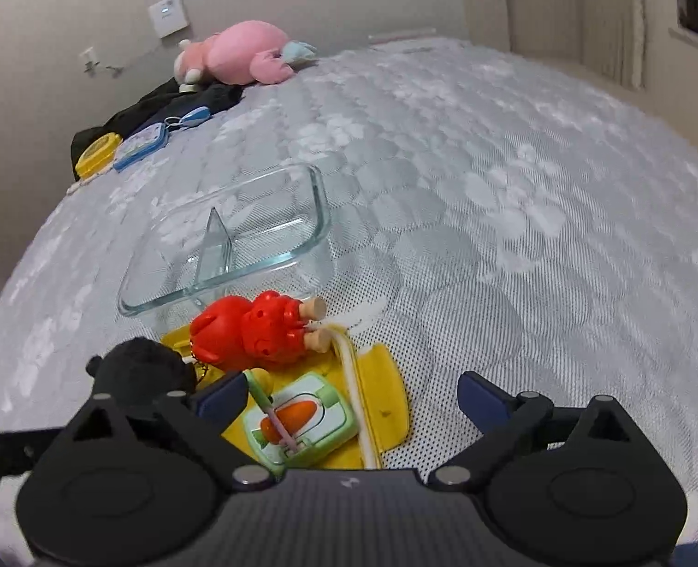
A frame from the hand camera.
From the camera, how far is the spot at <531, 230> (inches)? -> 10.5 inches
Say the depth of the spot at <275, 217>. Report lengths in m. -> 0.352 metres
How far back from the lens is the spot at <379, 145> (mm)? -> 423 millimetres
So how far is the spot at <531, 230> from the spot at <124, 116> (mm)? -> 1111 millimetres
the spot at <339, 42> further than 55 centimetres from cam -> yes
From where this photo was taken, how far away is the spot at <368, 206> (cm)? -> 33.2 centimetres
